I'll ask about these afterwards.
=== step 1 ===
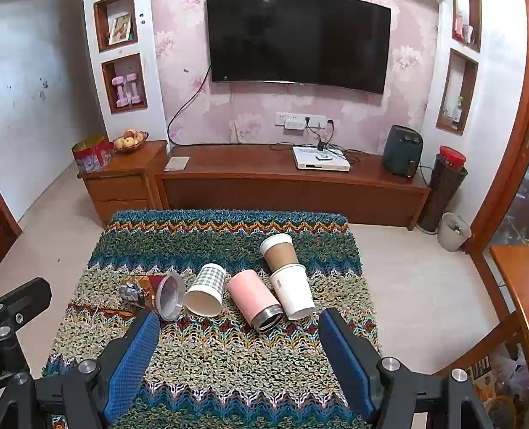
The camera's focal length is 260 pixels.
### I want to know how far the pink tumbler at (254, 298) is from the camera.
Approximately 16.4 inches

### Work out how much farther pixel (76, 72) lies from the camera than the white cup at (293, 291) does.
Approximately 60.5 inches

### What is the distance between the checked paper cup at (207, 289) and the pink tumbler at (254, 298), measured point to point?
Approximately 3.2 inches

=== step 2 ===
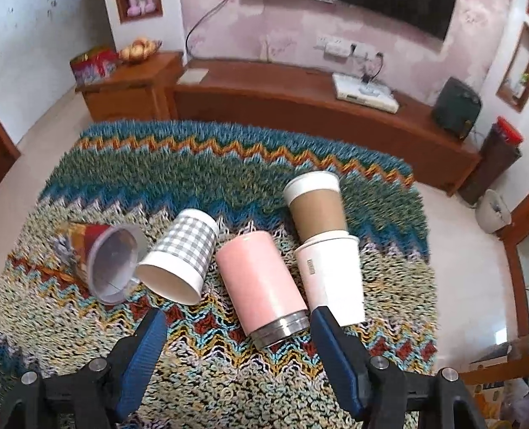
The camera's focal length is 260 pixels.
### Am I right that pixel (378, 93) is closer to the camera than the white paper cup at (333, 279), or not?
No

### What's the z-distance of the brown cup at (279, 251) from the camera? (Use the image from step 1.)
Approximately 19.6 inches

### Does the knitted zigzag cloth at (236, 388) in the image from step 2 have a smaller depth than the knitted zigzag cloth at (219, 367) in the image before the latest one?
Yes

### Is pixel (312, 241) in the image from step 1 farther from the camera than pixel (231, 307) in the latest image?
Yes

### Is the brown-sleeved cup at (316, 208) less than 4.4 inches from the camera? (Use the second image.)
No

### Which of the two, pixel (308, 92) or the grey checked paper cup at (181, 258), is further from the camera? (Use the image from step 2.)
Pixel (308, 92)

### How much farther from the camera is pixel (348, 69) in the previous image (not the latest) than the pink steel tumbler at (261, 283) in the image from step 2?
43.6 inches

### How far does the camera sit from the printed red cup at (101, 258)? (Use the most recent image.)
Approximately 8.5 inches

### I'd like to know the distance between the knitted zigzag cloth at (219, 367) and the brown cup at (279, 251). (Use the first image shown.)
Approximately 9.5 inches

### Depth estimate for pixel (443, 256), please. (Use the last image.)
Approximately 42.4 inches

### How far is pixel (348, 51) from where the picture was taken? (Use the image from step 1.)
Approximately 49.5 inches

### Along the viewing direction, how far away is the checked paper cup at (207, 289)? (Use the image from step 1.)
Approximately 16.2 inches

